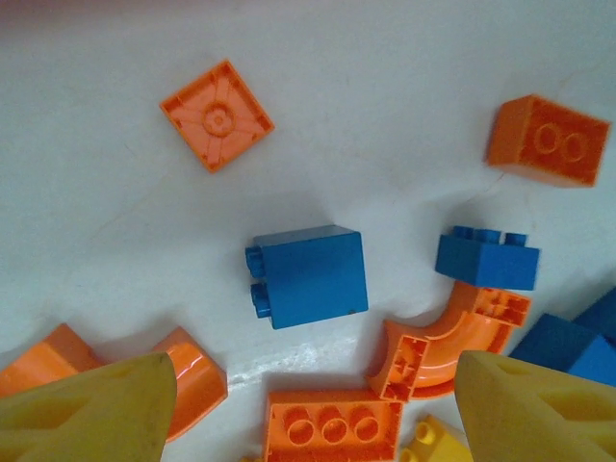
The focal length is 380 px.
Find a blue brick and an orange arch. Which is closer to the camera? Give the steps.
Blue brick: at (308, 274), depth ≈ 14.1 cm
Orange arch: at (452, 337), depth ≈ 18.3 cm
Depths: 14.1 < 18.3
Answer: blue brick
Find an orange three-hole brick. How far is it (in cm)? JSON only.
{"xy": [332, 423], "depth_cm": 17.5}
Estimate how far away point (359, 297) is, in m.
0.147
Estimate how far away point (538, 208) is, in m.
0.201
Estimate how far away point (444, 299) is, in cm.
19.3
